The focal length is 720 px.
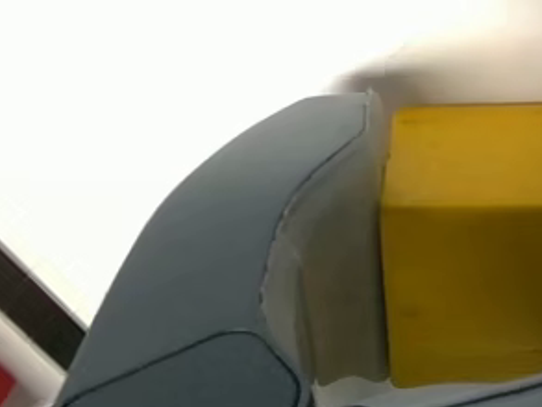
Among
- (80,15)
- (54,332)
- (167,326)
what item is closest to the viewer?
(167,326)

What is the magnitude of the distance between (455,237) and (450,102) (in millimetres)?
46

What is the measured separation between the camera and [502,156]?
0.121 metres

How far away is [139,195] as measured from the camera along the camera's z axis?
0.177m

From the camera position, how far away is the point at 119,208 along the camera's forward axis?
180 millimetres

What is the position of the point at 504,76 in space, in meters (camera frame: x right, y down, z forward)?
(0.047, -0.026, 0.140)

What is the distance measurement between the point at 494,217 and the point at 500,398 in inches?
1.99

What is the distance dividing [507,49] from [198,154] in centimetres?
7.2

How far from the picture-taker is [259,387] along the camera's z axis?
2.81 inches

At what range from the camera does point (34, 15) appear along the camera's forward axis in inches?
6.23

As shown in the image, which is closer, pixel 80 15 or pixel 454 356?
pixel 454 356

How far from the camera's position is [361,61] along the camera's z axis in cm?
14.6

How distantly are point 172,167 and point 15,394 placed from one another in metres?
0.098

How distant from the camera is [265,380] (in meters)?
0.072

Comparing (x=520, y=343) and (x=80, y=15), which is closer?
(x=520, y=343)

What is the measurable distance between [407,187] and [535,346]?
34mm

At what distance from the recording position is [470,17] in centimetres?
13.6

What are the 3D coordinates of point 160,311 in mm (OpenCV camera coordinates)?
(-12, 12, 82)

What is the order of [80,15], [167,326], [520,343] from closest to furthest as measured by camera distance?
[167,326]
[520,343]
[80,15]

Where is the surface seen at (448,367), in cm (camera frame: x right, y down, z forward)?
(3.0, 2.8, 12.0)

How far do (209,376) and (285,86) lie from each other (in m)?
0.090

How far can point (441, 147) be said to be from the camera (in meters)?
0.127

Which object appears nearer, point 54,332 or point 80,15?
point 80,15
